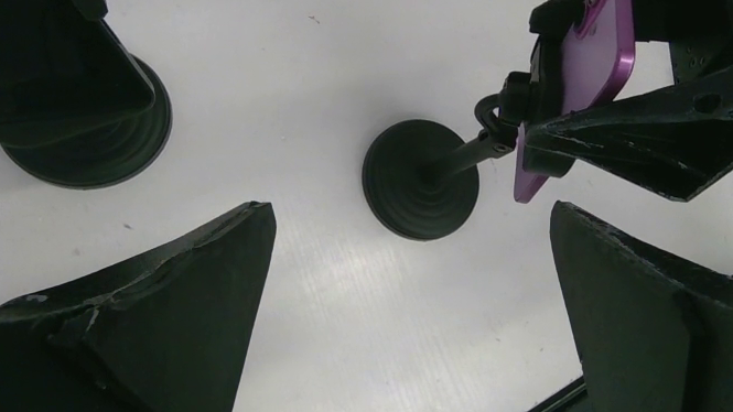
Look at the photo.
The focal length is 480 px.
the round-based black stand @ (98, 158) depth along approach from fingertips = 14 cm
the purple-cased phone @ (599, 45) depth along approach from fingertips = 10 cm
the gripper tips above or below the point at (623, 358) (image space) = above
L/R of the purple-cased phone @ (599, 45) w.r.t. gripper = right
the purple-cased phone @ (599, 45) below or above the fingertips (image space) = above
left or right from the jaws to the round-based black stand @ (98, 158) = left
